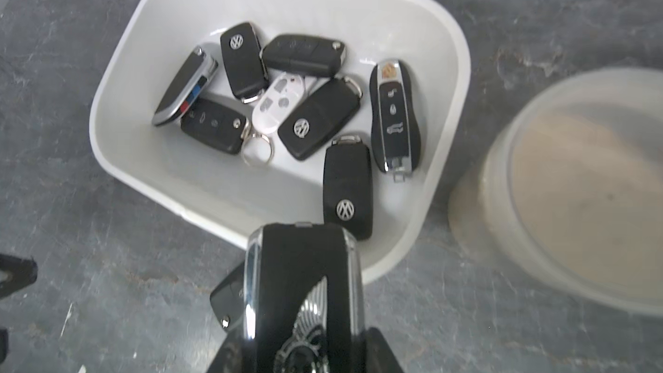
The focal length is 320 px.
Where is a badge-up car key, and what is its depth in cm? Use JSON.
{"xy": [395, 127], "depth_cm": 21.4}
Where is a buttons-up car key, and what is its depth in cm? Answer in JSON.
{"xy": [304, 55], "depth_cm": 24.3}
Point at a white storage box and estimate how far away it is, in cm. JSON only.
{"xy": [226, 195], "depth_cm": 26.4}
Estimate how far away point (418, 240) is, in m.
0.212
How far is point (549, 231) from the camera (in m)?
0.092
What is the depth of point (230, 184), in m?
0.265
